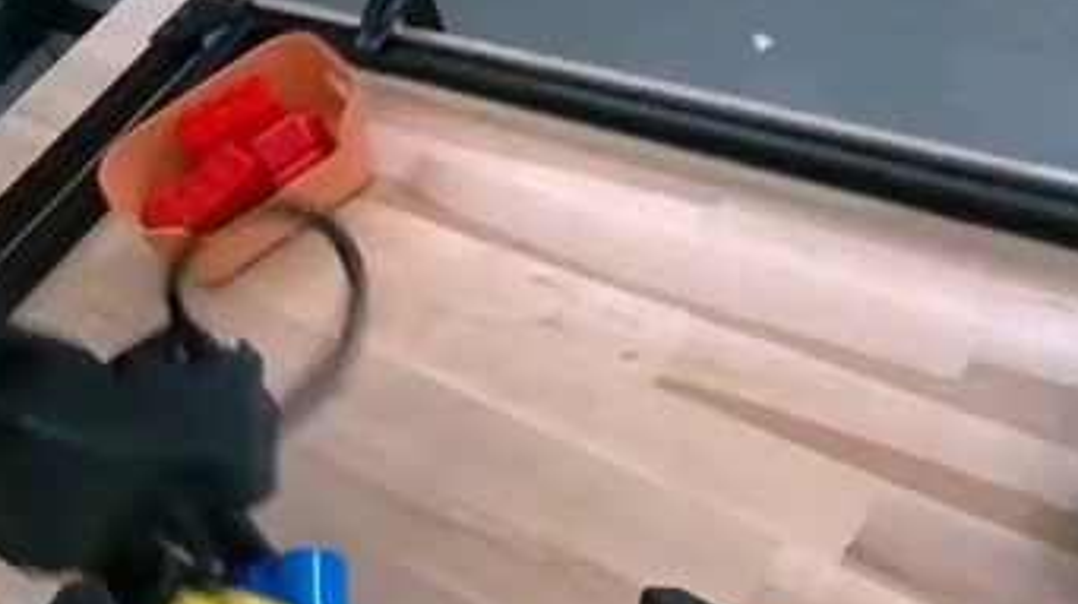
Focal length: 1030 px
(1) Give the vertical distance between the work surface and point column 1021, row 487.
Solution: 0.0 centimeters.
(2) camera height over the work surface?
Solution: 40.6 centimeters.
